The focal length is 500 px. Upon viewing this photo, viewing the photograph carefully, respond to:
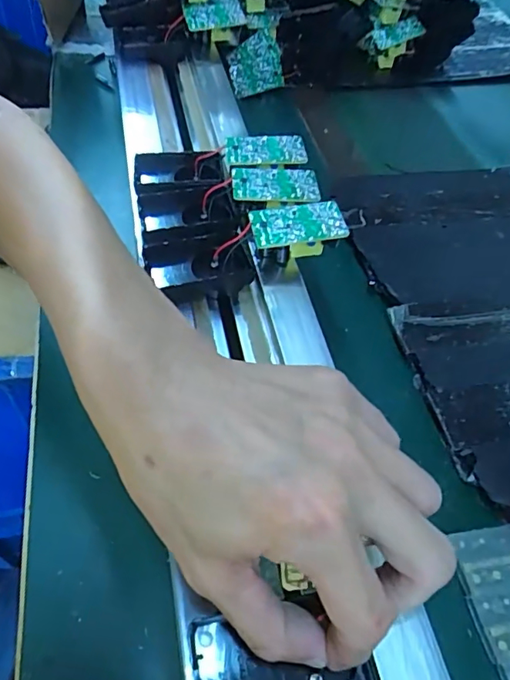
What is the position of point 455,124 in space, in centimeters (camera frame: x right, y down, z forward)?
(25.4, -27.2, 64.2)

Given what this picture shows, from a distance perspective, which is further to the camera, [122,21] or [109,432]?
[122,21]

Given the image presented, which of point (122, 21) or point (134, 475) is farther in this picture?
point (122, 21)

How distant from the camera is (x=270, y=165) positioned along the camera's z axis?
384 millimetres

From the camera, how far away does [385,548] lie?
185 millimetres

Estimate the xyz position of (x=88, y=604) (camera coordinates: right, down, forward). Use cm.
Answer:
(-9.3, 14.9, 27.9)

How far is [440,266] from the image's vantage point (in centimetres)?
45.1

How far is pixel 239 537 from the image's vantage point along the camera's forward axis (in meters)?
0.165

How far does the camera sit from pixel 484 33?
790mm

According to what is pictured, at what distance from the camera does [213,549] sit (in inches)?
6.87

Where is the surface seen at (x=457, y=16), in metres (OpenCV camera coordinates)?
(0.269, -0.431, 0.677)

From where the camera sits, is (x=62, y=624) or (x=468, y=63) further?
(x=468, y=63)

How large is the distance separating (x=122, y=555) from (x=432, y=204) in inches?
16.48

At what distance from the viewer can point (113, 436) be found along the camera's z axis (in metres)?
0.190

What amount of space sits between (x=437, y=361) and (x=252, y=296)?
15.2cm

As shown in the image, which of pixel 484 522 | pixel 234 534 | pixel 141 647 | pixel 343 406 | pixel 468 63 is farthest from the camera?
pixel 468 63

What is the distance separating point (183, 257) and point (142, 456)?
205mm

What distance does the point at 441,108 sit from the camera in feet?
2.209

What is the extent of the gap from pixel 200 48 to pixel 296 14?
14.4 cm

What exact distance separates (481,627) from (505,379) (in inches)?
6.85

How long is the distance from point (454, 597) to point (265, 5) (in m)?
0.679

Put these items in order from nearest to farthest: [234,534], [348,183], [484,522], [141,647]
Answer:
[234,534] → [141,647] → [484,522] → [348,183]

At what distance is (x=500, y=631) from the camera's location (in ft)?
0.915
